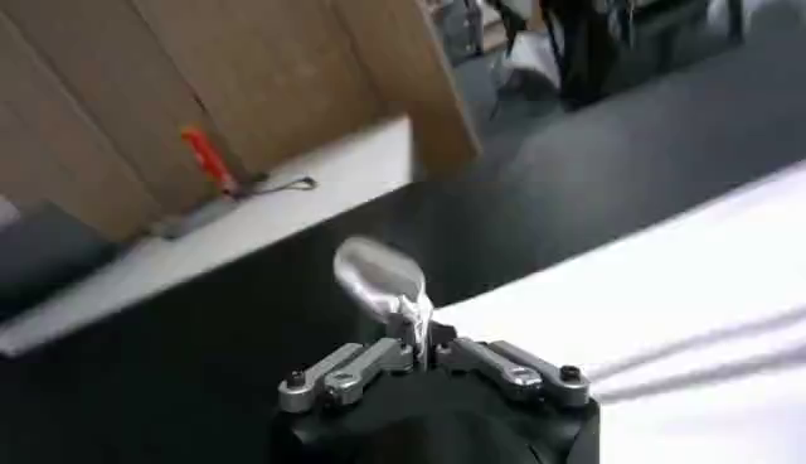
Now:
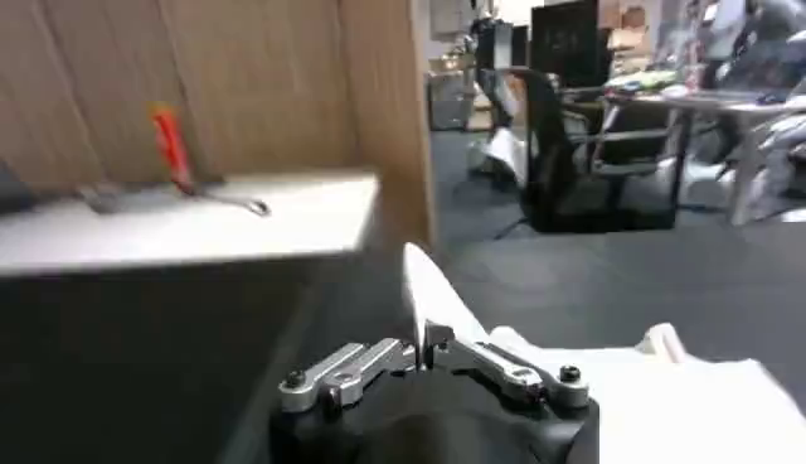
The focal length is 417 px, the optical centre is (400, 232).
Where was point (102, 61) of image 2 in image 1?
[123, 104]
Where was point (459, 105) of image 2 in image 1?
[467, 30]
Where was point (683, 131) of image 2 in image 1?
out of view
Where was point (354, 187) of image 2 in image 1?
[388, 137]
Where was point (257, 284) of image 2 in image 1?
[326, 246]
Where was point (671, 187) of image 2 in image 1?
[730, 22]
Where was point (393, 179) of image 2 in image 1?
[423, 116]
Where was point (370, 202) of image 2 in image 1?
[408, 146]
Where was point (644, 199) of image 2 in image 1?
[700, 46]
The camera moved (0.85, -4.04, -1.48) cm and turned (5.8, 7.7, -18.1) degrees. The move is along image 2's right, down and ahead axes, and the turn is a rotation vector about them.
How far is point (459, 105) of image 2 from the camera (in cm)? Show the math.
Same point in image 1: (467, 30)
Lens distortion: small
Without the rotation = (467, 30) rotated by (-5.8, -7.7, 18.1) degrees = (459, 103)
Disparity in y = 103 - 105 = -2 px, too small to triangulate
Depth by eye ≈ 608.5 cm
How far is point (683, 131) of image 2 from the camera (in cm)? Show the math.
Same point in image 1: out of view, so can't triangulate
Depth by eye ≈ 228.8 cm
